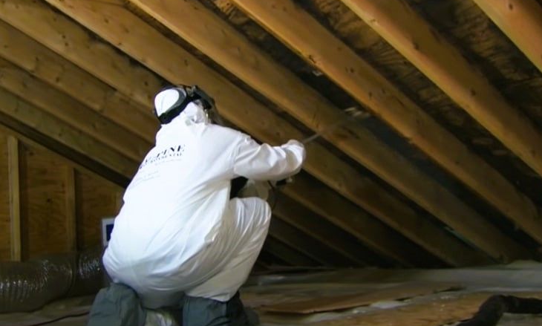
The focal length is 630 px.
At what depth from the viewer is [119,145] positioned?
13.0 ft

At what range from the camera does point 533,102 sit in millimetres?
2575

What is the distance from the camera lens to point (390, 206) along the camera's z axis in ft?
12.0

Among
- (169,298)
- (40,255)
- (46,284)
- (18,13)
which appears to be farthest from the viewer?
(40,255)

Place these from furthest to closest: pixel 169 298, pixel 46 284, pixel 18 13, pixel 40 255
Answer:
pixel 40 255 → pixel 46 284 → pixel 18 13 → pixel 169 298

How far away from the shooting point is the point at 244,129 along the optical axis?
3.21 metres

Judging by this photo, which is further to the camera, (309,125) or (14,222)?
(14,222)

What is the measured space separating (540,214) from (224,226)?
6.37 ft

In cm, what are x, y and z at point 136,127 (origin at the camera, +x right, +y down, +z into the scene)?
(-77, -21, 363)

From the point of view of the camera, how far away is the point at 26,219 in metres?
4.50

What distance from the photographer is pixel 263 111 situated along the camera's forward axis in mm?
3235

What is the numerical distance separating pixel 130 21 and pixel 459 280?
230 cm

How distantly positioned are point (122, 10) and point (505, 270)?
2.46 m

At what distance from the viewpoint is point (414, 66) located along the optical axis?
8.43 feet

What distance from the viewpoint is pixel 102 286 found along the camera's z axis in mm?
3868

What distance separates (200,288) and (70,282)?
1739 mm

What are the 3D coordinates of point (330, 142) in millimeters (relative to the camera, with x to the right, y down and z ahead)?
(301, -105, 3141)

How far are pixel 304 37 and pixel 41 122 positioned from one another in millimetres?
2310

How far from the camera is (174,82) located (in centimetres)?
302

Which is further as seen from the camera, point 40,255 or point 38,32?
point 40,255

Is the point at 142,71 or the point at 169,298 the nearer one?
the point at 169,298

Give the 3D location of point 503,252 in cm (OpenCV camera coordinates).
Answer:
(137, 53, 368)

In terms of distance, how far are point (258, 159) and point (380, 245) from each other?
2027mm
